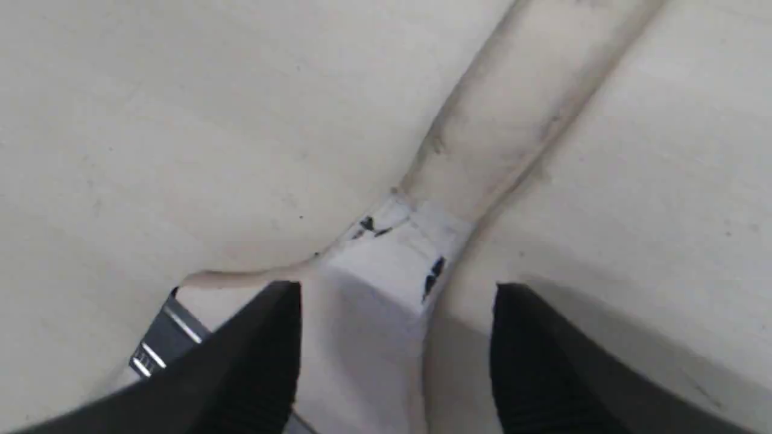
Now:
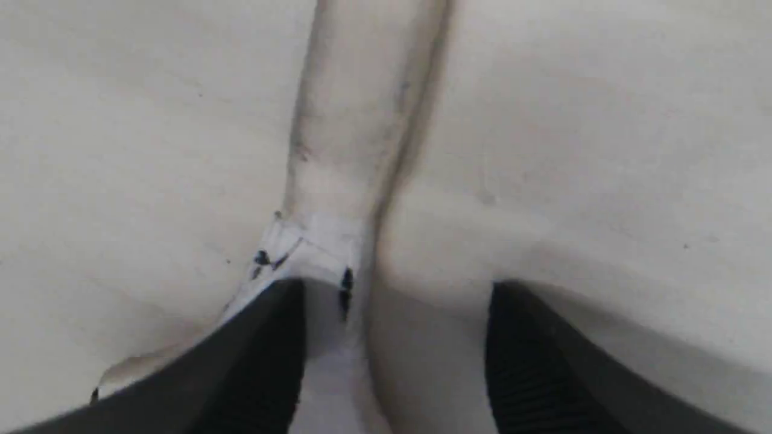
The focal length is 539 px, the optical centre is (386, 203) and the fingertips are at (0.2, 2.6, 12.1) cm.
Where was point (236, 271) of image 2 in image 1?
[309, 228]
